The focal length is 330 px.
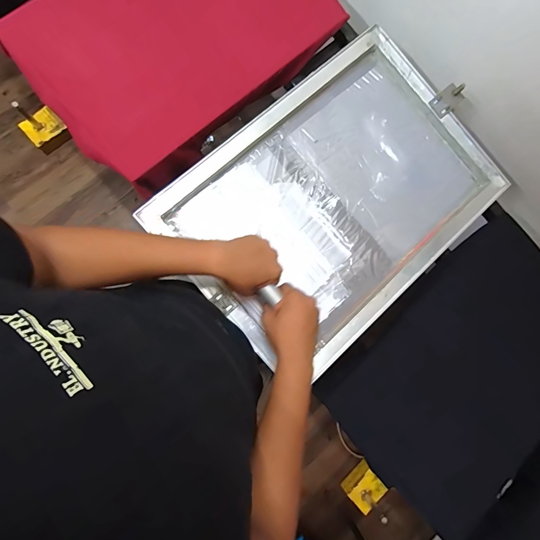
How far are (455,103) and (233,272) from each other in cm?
64.7

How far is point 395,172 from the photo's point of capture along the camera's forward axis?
0.722 metres

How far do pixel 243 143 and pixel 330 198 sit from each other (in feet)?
0.697

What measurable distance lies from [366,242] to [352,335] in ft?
0.652

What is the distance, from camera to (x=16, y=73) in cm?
140.6

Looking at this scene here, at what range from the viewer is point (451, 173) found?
73.5 cm

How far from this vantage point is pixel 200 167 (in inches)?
25.29

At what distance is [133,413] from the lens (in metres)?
0.404

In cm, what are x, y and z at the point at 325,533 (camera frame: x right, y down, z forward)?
(26.7, 126.7, 158.5)

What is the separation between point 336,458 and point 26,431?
4.611 ft

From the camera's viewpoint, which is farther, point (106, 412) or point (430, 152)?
point (430, 152)

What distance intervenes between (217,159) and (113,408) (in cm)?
46.8

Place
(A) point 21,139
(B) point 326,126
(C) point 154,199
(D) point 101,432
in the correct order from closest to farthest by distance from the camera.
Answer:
1. (D) point 101,432
2. (C) point 154,199
3. (B) point 326,126
4. (A) point 21,139

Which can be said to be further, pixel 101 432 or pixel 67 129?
pixel 67 129

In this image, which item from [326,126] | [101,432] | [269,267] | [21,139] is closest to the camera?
[101,432]

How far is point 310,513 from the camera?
1.516m

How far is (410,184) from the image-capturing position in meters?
0.722

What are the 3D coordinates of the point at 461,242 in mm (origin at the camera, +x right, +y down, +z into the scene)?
(460, -65, 793)

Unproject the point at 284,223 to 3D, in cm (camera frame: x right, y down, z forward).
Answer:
(3.0, -9.6, 68.3)

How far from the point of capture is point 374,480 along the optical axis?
684 millimetres

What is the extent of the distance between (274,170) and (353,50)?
12.44 inches

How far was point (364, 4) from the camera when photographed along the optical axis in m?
1.007

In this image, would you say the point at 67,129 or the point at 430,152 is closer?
the point at 67,129
